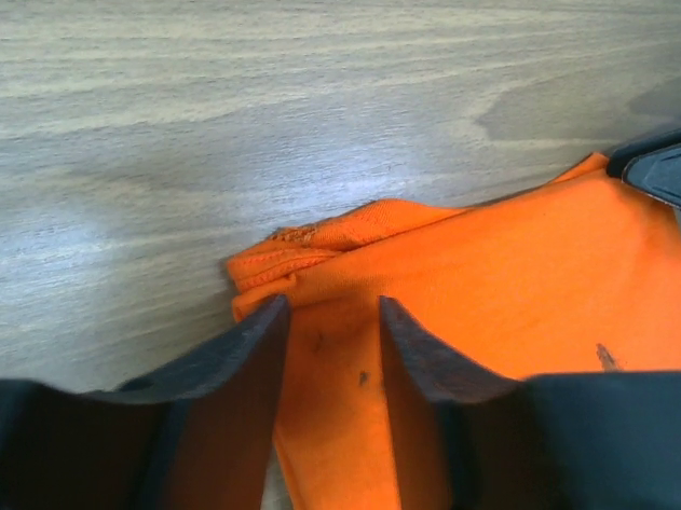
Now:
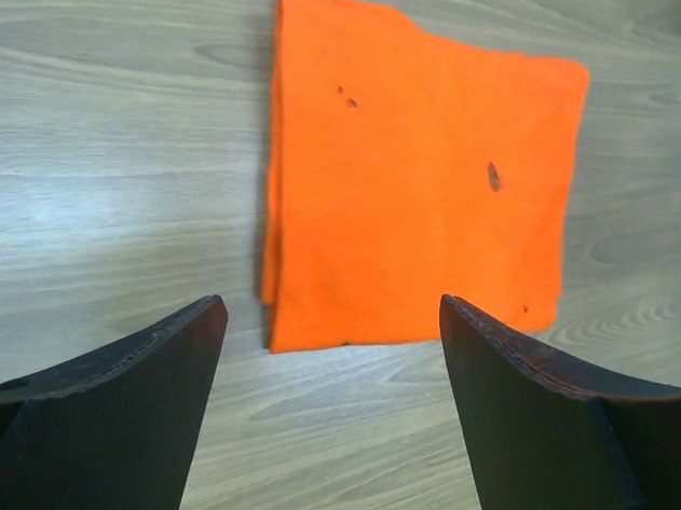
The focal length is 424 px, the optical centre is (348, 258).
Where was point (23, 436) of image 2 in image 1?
on the gripper
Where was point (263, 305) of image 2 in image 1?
out of view
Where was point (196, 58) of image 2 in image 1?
hidden
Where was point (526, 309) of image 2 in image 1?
out of view
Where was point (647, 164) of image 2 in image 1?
out of view
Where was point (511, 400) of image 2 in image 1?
on the gripper
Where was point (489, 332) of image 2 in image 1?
on the gripper
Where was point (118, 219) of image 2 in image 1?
out of view
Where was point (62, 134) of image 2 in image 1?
out of view
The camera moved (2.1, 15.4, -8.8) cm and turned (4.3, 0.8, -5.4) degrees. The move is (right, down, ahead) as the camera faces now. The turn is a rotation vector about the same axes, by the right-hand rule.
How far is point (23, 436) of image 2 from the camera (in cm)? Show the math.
In image 1: it moves with the camera, so can't triangulate
Depth by eye ≈ 5.9 cm
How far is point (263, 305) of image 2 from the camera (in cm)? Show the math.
In image 1: out of view, so can't triangulate
Depth by eye ≈ 25.4 cm
